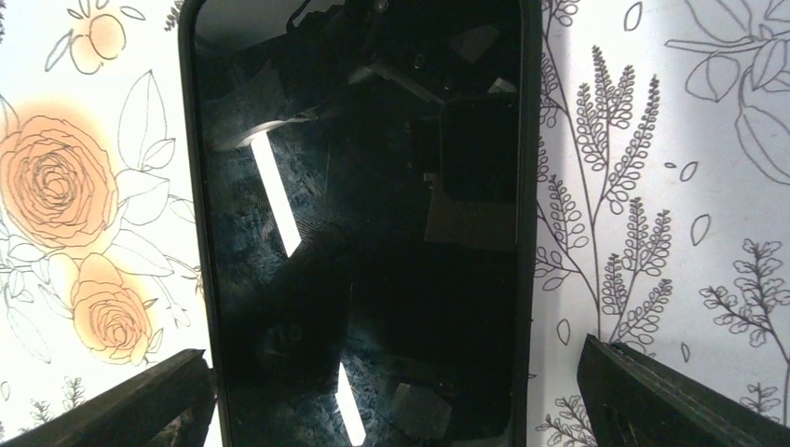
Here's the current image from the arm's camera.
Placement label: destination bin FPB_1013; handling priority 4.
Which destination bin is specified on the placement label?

FPB_1013

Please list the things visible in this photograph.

Glossy black rectangular object, floral-patterned surface, two dark gripper fingers

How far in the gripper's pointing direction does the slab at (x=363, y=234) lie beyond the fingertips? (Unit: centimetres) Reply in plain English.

Around 1.5 cm to go.

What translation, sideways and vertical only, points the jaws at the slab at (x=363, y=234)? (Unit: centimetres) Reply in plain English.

Move the gripper 1.0 cm to the left and 2.9 cm up.

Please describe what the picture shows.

A glossy black rectangular object with rounded corners and visible reflections lies on a white surface printed with flowers and leaves, with two dark gripper fingers at the lower edges of the view.

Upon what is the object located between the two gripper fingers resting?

The glossy black rectangular object is resting on a white surface with a floral pattern.

